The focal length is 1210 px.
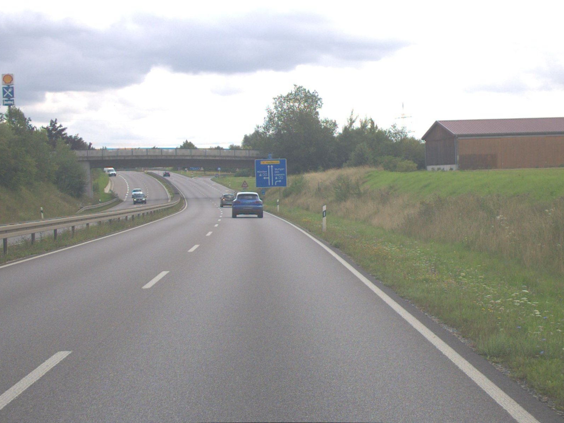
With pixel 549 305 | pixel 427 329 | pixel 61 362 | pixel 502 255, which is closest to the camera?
pixel 61 362

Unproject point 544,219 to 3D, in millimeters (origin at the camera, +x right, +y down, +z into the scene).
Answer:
(6703, 204, 30827)

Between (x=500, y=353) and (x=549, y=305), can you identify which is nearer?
(x=500, y=353)

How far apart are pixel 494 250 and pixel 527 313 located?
1513 cm

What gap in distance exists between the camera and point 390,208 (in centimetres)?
6113

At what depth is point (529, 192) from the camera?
122 feet

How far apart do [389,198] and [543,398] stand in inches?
2203

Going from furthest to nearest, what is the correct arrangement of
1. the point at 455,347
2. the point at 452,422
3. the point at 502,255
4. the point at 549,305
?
1. the point at 502,255
2. the point at 549,305
3. the point at 455,347
4. the point at 452,422

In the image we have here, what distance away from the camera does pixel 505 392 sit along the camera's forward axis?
926cm

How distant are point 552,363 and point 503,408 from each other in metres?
2.43

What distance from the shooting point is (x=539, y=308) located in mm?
16413

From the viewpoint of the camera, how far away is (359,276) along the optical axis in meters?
21.7

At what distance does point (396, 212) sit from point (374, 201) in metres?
15.0

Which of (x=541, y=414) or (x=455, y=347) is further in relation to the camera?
(x=455, y=347)

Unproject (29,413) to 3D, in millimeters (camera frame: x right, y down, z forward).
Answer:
(-1749, 1385, 8357)

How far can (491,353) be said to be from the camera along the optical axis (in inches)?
445

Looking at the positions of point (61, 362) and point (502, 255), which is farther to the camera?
point (502, 255)

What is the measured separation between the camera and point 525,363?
1064cm

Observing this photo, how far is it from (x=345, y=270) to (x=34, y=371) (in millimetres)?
13538

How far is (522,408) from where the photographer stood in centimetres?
854

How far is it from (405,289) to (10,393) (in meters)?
10.5

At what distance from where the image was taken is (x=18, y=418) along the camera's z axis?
820 centimetres

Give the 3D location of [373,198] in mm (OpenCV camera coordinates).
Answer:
(5510, -752, 73067)
